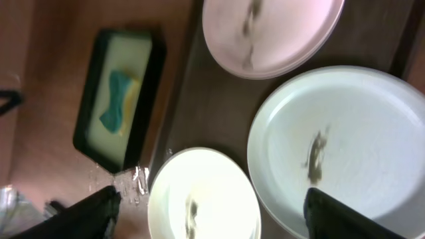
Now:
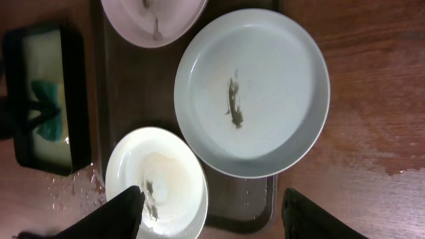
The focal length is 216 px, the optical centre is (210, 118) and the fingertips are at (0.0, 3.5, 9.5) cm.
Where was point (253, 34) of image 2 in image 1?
[361, 96]
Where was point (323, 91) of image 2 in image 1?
out of view
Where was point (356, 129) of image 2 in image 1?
out of view
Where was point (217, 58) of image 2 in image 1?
[309, 108]
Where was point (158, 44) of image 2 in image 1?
[245, 74]
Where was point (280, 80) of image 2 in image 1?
[380, 153]
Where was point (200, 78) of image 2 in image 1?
[284, 121]
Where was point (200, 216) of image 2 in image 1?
out of view
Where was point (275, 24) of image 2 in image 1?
[391, 93]
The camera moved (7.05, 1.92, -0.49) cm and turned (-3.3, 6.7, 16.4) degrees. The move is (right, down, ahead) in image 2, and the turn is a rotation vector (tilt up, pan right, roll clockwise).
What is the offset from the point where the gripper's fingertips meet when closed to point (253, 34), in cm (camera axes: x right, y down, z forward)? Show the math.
Match in image 1: (361, 96)
Lens distortion: small
Without the rotation = (361, 96) rotated by (3.3, -6.7, -16.4) degrees = (315, 49)
Disparity in x = 315 - 253 = 62 px
Pixels from centre = 315 - 210 = 105 px
Depth = (focal length * move right - pixels from centre * move ahead) / disparity = (216 * 7.05 - 105 * (-0.49)) / 62 = (1522.8 - (-51.45)) / 62 = 1574.25 / 62 = 25.4 cm
Right of the camera ~ 5.0 cm
Down from the camera ~ -10.0 cm
Offset = (right, down, depth) - fingertips = (5.0, -10.0, 25.4) - (0.0, 3.5, 9.5) = (5.0, -13.5, 15.9) cm
Between the fingers? no
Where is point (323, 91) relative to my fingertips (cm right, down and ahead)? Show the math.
Match in image 1: out of view, so can't triangulate
Depth ~ 22.6 cm
Right of the camera ~ 12.0 cm
Down from the camera ~ -2.9 cm
Offset = (right, down, depth) - fingertips = (12.0, -2.9, 22.6) - (0.0, 3.5, 9.5) = (12.0, -6.4, 13.1) cm
Between the fingers? no
